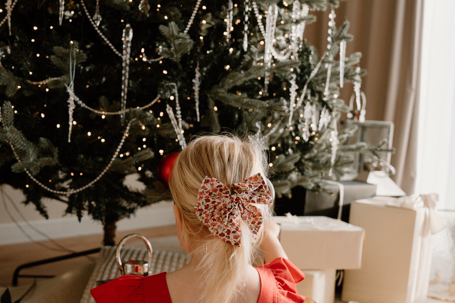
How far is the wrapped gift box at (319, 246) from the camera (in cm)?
191.5
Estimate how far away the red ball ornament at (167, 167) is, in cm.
178.6
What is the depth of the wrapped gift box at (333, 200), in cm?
230.5
